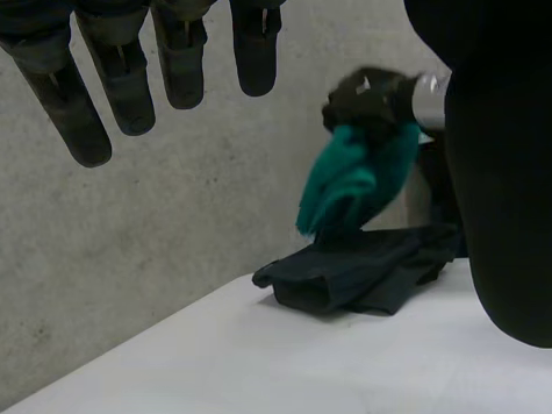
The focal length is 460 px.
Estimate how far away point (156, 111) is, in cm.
83.7
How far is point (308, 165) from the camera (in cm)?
120.5
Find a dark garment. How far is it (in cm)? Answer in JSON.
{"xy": [358, 271], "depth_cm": 57.0}
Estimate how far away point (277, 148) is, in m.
1.104
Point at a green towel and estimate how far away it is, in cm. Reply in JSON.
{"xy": [353, 181], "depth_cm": 61.4}
